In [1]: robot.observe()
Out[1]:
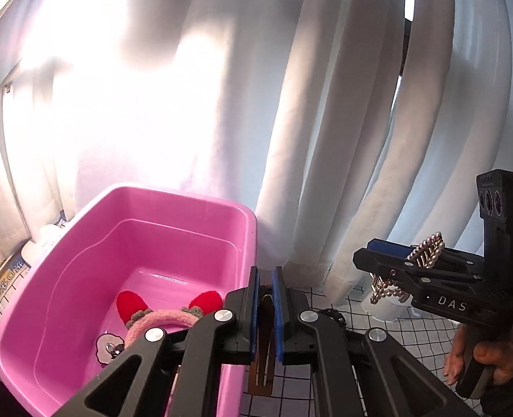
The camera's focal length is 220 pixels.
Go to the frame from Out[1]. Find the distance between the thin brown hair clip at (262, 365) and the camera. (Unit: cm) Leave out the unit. 8.3
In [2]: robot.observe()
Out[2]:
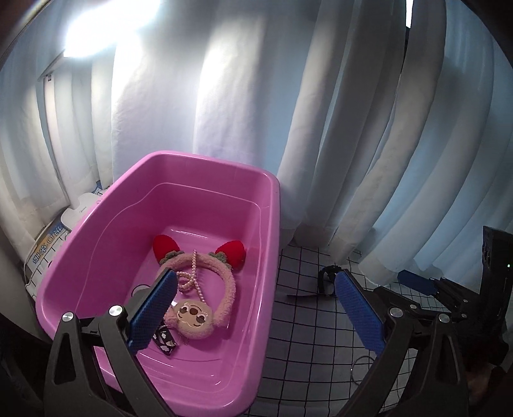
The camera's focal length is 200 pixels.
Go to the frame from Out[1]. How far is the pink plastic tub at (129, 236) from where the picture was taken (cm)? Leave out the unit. 35.0
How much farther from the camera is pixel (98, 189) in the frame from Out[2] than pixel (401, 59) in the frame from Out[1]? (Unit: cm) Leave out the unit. 25.1
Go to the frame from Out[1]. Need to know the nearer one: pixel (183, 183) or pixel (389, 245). pixel (389, 245)
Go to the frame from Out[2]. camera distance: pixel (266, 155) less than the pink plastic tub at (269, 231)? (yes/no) No
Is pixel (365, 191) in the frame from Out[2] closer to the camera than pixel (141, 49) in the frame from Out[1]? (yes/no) No
